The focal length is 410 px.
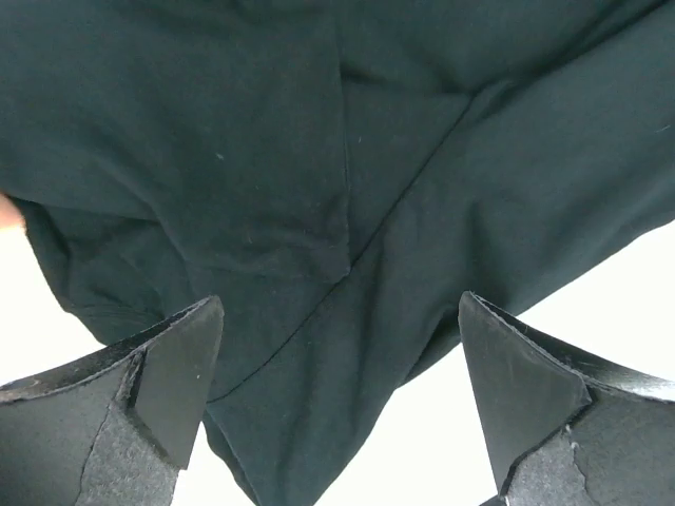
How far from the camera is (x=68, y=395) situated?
67 millimetres

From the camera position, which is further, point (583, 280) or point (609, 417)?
point (583, 280)

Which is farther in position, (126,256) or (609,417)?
(126,256)

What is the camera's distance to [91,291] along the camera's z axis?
23.7 cm

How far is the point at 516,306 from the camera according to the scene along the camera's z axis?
229 mm

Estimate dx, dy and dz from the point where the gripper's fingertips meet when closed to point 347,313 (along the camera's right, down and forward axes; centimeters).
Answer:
(0.4, 1.4, 8.1)

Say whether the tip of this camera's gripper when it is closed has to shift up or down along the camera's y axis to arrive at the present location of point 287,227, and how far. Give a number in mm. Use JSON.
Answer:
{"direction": "up", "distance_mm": 32}

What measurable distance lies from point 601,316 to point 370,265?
5.73 inches

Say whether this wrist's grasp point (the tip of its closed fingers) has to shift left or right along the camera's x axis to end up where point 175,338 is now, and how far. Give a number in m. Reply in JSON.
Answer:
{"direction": "left", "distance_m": 0.042}

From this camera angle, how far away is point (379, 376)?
23.9 cm

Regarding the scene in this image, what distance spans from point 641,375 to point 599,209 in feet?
0.53

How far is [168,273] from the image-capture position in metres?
0.23

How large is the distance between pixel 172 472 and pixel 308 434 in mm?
152

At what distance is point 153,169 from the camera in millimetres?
197

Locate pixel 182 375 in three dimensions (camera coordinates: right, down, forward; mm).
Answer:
(-44, 33, 113)

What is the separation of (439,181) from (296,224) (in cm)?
7.4

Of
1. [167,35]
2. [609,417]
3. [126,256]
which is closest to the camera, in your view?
[609,417]

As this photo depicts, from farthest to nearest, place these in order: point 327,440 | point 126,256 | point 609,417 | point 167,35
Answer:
point 327,440, point 126,256, point 167,35, point 609,417

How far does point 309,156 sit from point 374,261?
6.5cm

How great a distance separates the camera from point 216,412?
244 millimetres

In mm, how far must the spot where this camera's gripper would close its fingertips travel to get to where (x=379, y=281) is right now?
78

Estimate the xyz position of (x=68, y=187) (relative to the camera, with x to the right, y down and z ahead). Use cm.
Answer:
(-13.3, -3.3, 19.7)

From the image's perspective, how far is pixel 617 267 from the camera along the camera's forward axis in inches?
9.27

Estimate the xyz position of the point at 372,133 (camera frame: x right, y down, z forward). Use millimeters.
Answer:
(14, -59, 202)

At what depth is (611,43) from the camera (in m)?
0.18

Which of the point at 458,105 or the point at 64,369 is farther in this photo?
the point at 458,105
